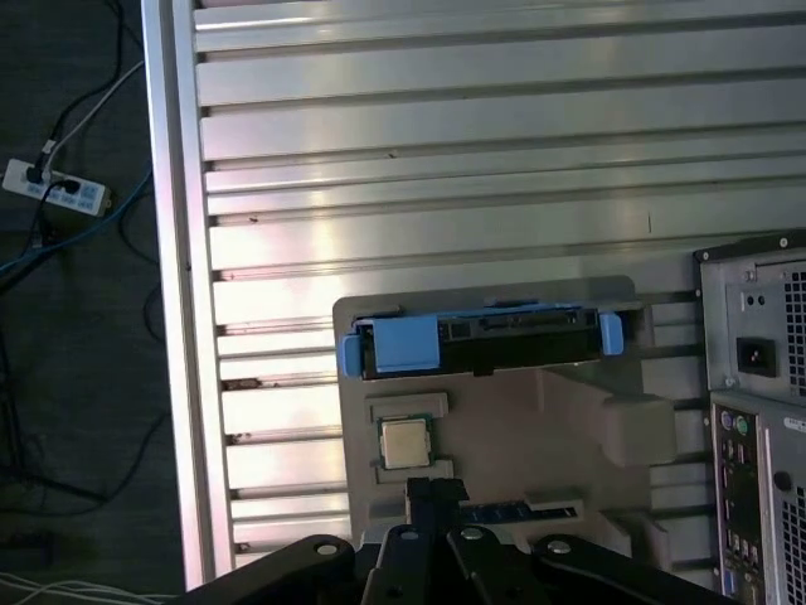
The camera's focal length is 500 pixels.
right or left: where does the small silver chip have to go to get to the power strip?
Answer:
Left
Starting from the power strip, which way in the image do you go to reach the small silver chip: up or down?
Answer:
Down
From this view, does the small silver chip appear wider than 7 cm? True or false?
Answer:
False
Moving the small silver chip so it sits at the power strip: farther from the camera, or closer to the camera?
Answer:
Farther
